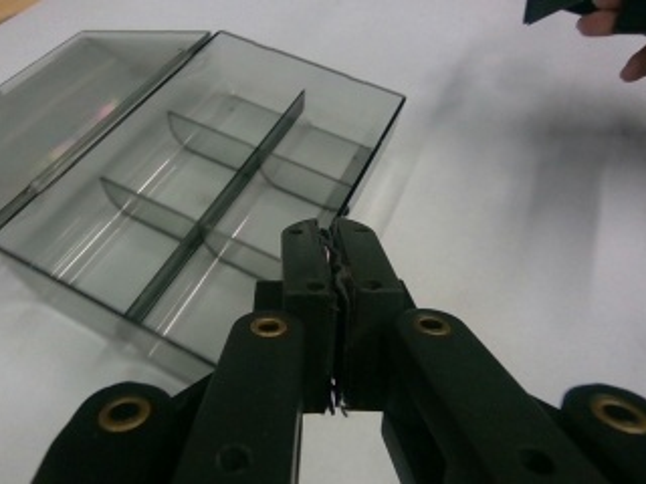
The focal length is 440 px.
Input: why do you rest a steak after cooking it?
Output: Resting lets the juices settle back into the meat so fewer run out when you cut it.
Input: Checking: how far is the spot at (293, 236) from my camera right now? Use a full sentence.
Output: Looking through the camera, the spot at (293, 236) is about 109 mm away.
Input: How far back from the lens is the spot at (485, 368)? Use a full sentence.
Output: The image puts the spot at (485, 368) at a depth of 66 mm.
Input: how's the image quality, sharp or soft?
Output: It's a bit soft and grainy, though the main shapes are still easy to make out.
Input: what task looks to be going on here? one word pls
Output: Sorting
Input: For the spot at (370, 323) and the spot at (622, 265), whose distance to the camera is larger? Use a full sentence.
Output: When the spot at (370, 323) and the spot at (622, 265) are compared by camera distance, the farther is the spot at (622, 265).
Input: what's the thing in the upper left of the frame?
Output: It's a clear plastic organizer with dividers and its lid open.
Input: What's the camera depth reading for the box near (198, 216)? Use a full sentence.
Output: The camera sees the box near (198, 216) at a depth of 235 mm.
